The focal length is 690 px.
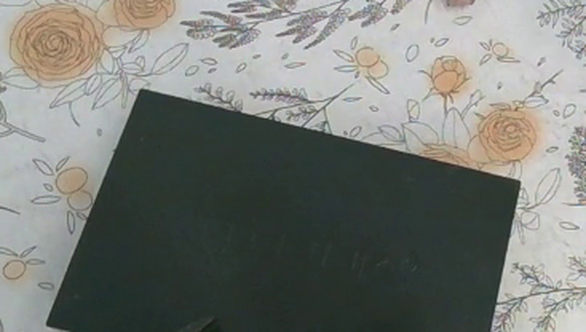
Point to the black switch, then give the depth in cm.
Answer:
(286,249), 26.6 cm

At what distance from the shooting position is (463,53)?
0.324 meters

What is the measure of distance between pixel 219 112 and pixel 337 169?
0.174 ft

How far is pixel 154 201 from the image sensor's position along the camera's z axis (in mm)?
277

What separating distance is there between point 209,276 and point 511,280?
0.413 ft

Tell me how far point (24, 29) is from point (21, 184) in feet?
0.237

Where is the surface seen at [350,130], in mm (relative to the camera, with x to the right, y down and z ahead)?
(27, -16, 314)

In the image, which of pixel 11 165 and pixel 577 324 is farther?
pixel 11 165

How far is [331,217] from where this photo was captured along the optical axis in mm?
269

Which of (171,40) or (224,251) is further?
(171,40)

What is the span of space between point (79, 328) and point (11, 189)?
80mm

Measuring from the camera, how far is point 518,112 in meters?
0.312

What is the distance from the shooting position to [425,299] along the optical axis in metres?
0.254

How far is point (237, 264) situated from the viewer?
265 mm

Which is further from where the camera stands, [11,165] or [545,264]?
[11,165]

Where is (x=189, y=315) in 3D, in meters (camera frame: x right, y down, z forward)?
(-0.037, 0.055, 0.260)

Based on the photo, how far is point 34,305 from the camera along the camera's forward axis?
0.296m

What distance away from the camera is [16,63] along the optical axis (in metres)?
0.335
